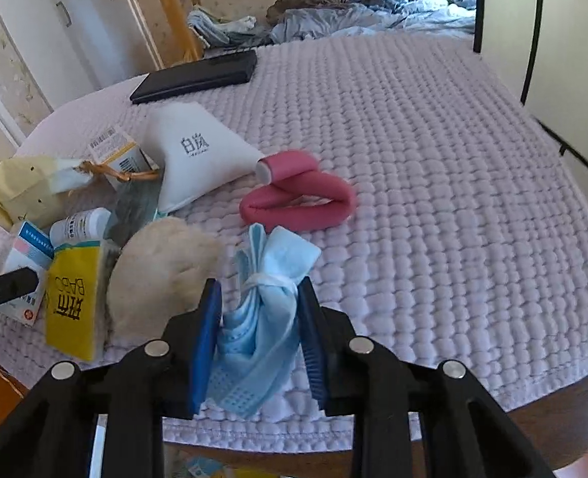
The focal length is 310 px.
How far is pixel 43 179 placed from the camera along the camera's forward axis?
0.608 ft

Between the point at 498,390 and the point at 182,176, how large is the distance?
250 millimetres

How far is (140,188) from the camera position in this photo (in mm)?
232

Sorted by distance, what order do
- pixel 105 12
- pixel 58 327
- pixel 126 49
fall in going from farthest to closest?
pixel 126 49, pixel 105 12, pixel 58 327

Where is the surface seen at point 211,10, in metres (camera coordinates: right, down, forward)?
(-0.650, -1.935, 2.078)

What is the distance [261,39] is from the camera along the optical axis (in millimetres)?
1385

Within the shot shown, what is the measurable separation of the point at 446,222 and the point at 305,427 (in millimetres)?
158

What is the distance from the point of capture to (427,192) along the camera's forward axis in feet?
0.714

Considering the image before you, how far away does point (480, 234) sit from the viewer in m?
0.191

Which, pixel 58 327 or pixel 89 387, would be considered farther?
pixel 58 327

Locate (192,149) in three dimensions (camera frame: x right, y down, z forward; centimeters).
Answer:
(-7.5, -6.6, 21.6)

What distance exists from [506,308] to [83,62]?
1593 mm

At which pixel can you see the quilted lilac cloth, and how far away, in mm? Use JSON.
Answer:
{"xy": [451, 203], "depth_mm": 208}

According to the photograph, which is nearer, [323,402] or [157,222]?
[323,402]

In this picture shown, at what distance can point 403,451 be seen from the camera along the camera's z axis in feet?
0.161

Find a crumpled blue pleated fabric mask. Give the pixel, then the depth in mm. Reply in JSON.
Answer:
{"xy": [261, 319], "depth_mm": 108}

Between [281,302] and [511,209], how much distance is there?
19.5cm

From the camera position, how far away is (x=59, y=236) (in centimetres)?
18.8

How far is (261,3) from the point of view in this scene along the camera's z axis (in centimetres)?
213.4
